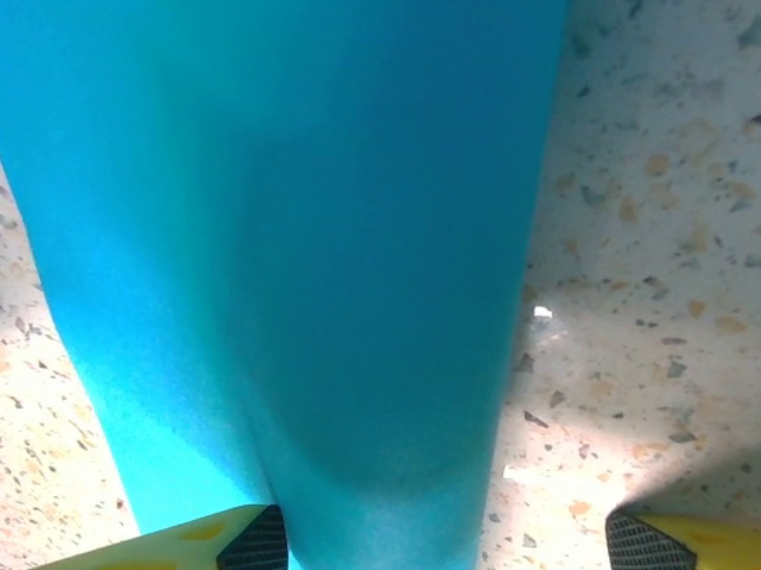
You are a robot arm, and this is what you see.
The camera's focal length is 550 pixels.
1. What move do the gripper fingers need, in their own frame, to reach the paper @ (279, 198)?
Left 2.3 cm, up 5.6 cm, forward 0.3 cm
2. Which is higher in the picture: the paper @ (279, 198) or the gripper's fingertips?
The paper @ (279, 198)
